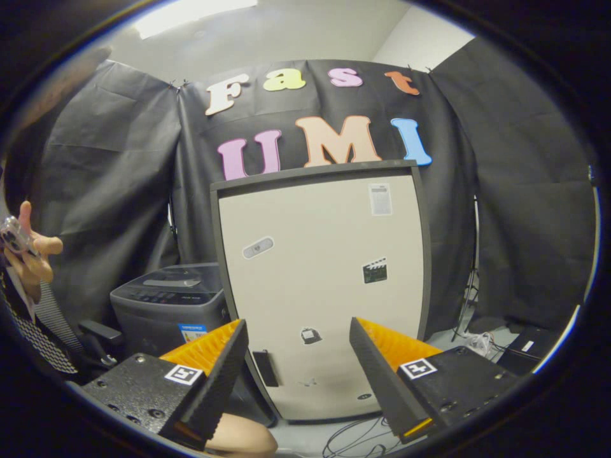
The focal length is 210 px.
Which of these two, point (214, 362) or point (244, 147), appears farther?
point (244, 147)

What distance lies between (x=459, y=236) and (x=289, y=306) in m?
0.915

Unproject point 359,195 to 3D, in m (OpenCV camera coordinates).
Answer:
(0.083, -0.060, 0.313)

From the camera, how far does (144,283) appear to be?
0.469 meters

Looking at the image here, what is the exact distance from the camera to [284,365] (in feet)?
0.998

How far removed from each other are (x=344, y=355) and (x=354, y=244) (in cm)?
23.3

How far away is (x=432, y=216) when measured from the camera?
2.622ft

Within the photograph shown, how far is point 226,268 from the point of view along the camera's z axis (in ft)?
1.008

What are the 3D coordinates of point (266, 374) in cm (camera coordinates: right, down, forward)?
(-7.3, 31.9, 30.1)

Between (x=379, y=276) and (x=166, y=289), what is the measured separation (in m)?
0.496

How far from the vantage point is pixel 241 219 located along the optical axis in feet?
0.990

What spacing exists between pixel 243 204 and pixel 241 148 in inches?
27.05

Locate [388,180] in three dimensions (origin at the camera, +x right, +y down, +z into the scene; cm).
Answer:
(13.7, -9.3, 31.7)

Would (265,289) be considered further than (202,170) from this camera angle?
No

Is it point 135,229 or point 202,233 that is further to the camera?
point 202,233

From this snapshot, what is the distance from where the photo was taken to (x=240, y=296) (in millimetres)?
307

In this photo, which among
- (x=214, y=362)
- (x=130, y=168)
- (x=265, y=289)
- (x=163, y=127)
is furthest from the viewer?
(x=163, y=127)

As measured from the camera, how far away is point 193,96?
2.776 ft

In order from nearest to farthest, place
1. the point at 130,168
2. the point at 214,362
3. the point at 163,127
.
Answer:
the point at 214,362
the point at 130,168
the point at 163,127

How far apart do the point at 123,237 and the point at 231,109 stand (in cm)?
83.5

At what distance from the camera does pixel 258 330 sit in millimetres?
305

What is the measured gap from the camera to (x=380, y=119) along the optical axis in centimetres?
79.3

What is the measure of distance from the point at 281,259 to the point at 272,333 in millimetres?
149
